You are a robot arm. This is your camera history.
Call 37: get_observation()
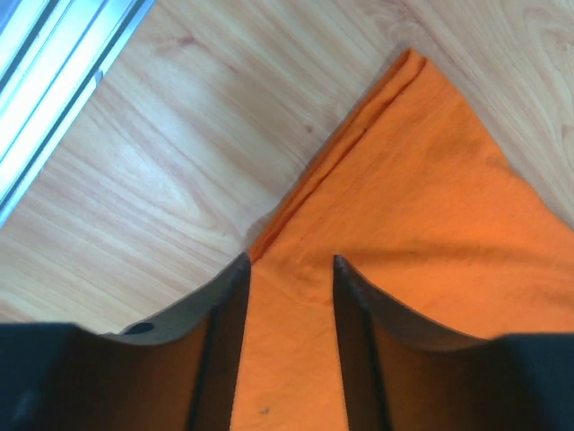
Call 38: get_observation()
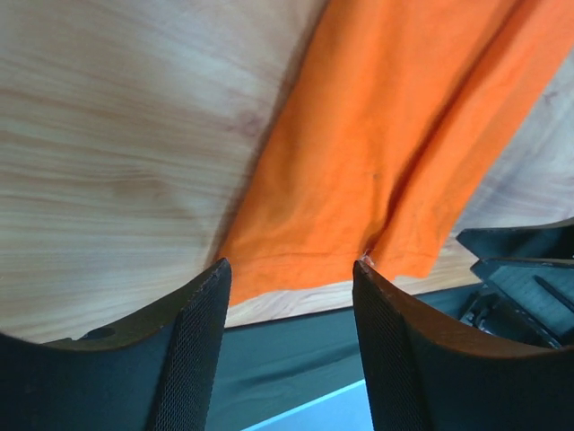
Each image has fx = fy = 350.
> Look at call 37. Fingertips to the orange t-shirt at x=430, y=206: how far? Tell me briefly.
It measures 0.098 meters.
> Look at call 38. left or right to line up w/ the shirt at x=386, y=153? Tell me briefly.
The shirt at x=386, y=153? right.
